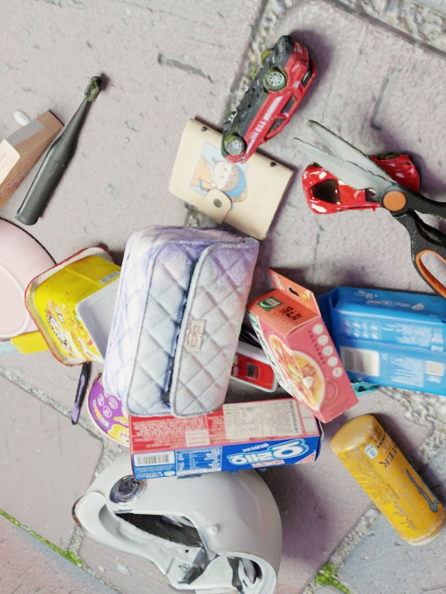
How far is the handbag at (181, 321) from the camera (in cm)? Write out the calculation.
Edge pixels: (196, 227), (157, 415)
Physical span ≈ 19.3 cm
Span in the image = √((196 − 157)² + (415 − 227)²) = 192 px
Focal length ≈ 760 px
Distance from the camera = focal length × physical span / span in the image = 760 × 19.3 / 192 = 76.4 cm
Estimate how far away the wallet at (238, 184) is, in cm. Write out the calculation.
Edge pixels: (176, 154), (278, 207)
Physical span ≈ 11.4 cm
Span in the image = √((278 − 176)² + (207 − 154)²) = 115 px
Distance from the camera = focal length × physical span / span in the image = 760 × 11.4 / 115 = 75.3 cm
